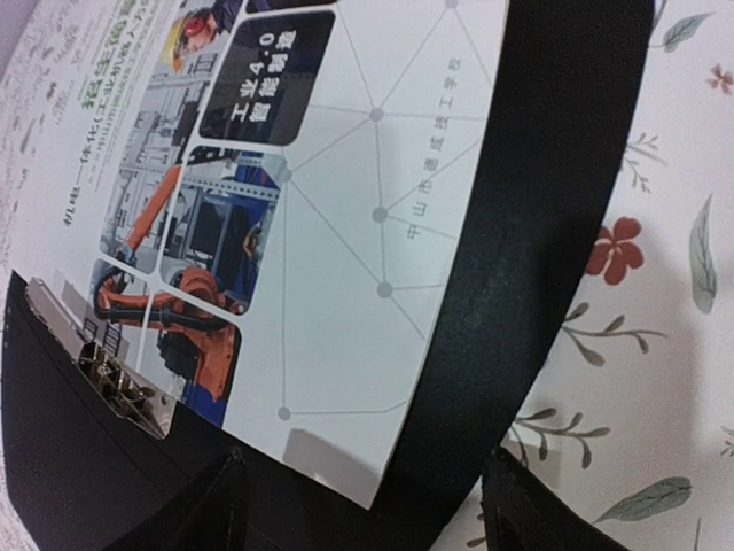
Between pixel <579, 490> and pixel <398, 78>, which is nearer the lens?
Going with pixel <579, 490>.
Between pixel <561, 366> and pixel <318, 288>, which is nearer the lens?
Going with pixel <561, 366>.
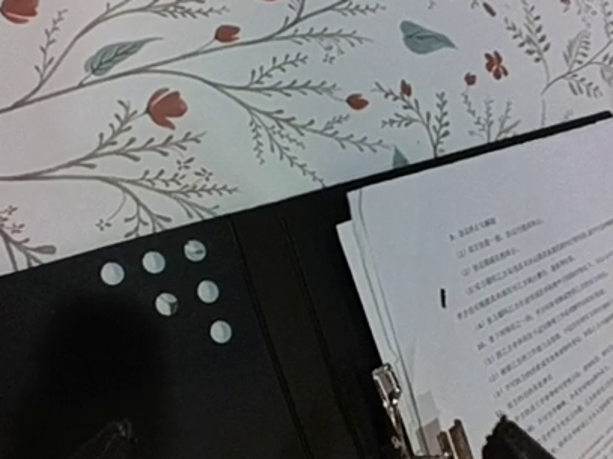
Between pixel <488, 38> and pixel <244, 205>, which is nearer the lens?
Going with pixel <244, 205>.
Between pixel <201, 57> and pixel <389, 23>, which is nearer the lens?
Going with pixel <201, 57>.
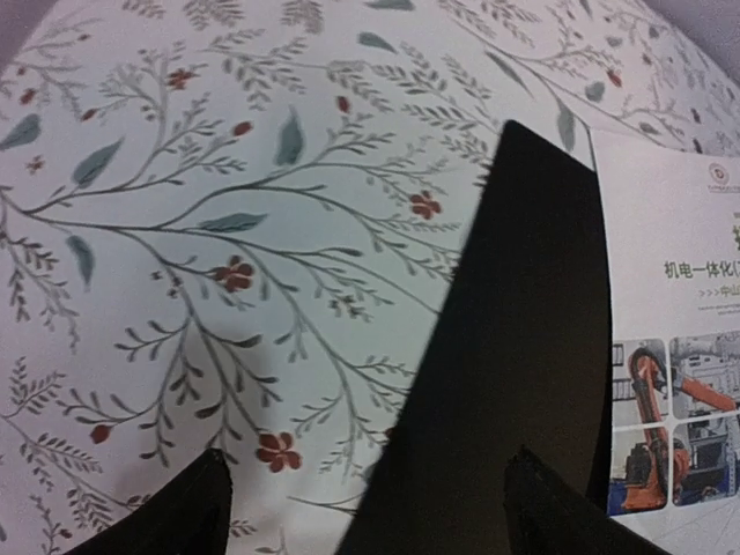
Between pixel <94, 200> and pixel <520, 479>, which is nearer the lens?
Going with pixel <520, 479>.
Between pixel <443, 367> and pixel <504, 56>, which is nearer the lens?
Going with pixel <443, 367>.
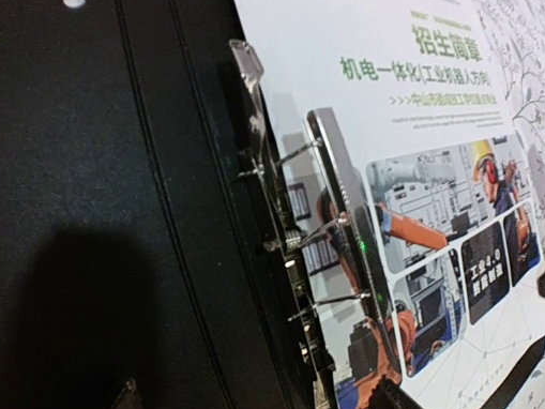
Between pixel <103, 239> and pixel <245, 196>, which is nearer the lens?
Going with pixel <103, 239>.
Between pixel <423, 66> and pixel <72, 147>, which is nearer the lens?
Going with pixel <72, 147>.
